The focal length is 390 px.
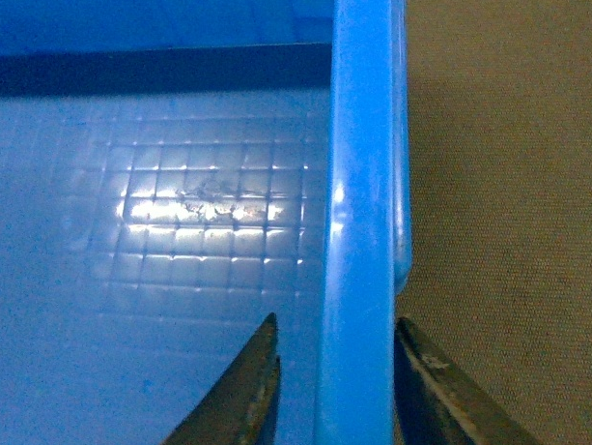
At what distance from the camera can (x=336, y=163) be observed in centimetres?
8.3

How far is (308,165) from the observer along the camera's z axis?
26.1 centimetres

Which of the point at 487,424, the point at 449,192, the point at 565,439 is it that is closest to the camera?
the point at 487,424

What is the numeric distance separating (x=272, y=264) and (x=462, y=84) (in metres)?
0.188

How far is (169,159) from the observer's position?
278 mm

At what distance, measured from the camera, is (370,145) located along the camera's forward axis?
83mm

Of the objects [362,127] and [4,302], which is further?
[4,302]

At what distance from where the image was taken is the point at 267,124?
27.5 centimetres

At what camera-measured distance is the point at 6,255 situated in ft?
0.893

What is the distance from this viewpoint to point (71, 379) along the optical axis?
239mm

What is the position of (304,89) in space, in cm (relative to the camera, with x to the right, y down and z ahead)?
(0.6, -9.5, 27.9)

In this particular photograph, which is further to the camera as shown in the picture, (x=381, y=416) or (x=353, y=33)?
(x=353, y=33)

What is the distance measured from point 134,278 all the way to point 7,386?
10.3 cm

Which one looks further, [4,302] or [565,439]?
[4,302]

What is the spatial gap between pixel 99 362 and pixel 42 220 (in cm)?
11.2

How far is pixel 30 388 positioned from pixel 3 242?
0.105 m

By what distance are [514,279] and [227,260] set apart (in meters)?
0.176

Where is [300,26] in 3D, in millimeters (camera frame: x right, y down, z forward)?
(3, -137, 274)

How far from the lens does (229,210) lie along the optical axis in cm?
25.9

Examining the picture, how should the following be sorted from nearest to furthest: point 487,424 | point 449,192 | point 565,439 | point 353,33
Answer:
point 487,424 → point 353,33 → point 565,439 → point 449,192

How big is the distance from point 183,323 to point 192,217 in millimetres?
70

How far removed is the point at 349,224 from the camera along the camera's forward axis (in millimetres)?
79

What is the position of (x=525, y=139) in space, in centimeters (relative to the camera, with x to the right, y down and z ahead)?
(15.4, -5.6, 25.9)
